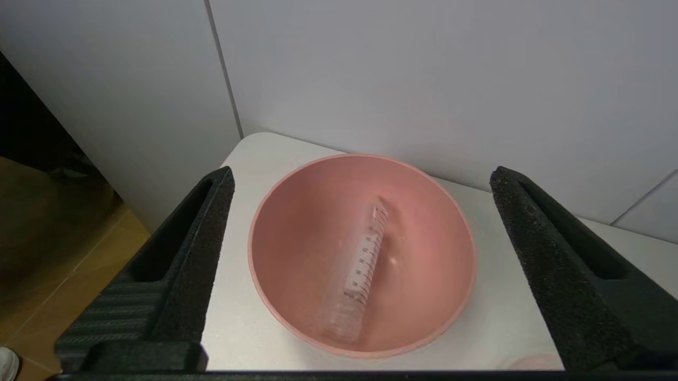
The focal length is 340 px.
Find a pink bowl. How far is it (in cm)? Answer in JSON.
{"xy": [304, 217], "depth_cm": 28.2}
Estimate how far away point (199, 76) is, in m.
0.362
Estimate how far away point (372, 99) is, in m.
0.312
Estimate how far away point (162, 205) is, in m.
0.708
